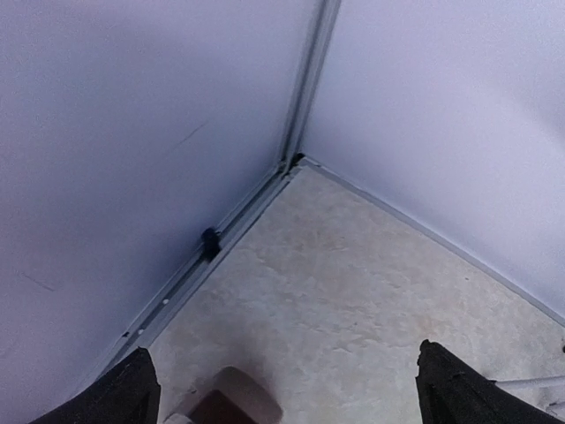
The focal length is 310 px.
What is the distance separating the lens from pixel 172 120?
0.262 m

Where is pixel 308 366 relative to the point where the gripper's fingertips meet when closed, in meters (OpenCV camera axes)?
(0.029, 0.136, 0.254)

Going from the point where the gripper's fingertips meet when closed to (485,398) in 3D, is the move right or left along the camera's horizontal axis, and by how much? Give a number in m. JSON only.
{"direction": "right", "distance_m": 0.049}

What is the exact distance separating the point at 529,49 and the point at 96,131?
1.539 feet

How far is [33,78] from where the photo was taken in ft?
0.396

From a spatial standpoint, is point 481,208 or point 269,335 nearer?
point 269,335

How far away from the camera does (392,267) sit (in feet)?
1.495

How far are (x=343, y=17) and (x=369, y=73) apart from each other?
3.63 inches

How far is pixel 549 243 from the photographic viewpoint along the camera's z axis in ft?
1.316

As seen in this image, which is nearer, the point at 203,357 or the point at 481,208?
the point at 203,357

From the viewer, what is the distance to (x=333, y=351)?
1.194 feet

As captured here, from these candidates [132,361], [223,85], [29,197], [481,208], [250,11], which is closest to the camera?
[132,361]

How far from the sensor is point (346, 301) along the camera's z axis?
16.12 inches

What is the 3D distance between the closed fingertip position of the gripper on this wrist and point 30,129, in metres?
0.184

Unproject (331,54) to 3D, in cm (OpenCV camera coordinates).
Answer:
(7.3, -23.9, 42.8)

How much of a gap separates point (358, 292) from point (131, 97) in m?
0.368

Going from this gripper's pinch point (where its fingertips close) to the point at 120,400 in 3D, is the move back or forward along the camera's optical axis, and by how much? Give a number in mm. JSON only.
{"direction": "back", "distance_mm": 24}

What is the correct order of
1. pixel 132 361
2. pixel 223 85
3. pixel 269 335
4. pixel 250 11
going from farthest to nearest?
pixel 269 335, pixel 223 85, pixel 250 11, pixel 132 361

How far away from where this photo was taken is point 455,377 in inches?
2.76

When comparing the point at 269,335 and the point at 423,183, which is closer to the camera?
the point at 269,335

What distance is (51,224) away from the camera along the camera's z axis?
186mm

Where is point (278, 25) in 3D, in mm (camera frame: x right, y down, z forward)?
(-6, -221, 323)

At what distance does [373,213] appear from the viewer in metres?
0.515

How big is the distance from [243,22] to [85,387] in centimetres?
46.8

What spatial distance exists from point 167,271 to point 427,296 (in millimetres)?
387

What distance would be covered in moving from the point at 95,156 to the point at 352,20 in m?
0.373

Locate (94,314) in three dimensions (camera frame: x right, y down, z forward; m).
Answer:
(-0.205, 0.111, 0.283)
